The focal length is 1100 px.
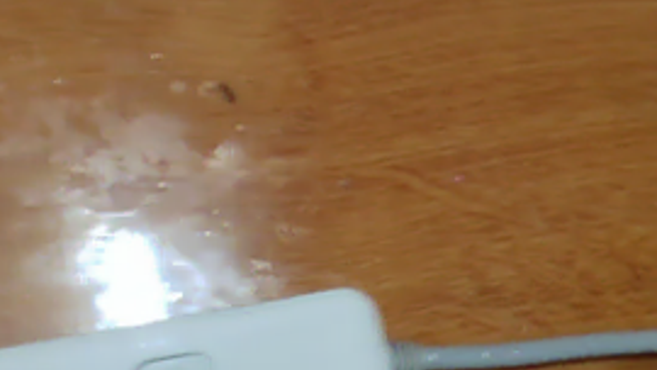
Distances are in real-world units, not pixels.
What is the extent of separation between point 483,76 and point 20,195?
14.3cm

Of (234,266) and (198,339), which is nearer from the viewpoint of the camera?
(198,339)

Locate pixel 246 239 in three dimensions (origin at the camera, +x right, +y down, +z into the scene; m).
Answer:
(-0.024, 0.016, 0.324)

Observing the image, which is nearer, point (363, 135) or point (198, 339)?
point (198, 339)

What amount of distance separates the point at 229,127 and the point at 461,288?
0.274 feet

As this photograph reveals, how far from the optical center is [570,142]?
34.3cm

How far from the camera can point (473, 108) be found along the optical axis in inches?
13.42

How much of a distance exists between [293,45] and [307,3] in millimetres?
14

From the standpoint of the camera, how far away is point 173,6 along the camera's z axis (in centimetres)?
33.5

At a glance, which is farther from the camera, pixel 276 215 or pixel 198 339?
pixel 276 215

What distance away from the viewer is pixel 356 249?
32.8cm

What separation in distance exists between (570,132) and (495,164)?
0.025 metres

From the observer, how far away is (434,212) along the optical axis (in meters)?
0.333

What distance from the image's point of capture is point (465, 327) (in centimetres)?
32.8

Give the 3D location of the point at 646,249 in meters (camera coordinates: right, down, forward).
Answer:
(0.094, 0.020, 0.339)

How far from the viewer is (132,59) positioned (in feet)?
1.082

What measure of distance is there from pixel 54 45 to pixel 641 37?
0.583 ft

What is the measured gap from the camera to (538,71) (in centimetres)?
34.6

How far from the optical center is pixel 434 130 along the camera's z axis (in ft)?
1.109

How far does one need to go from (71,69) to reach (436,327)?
133 mm

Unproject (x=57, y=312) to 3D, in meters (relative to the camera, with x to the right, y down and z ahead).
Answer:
(-0.079, 0.037, 0.312)
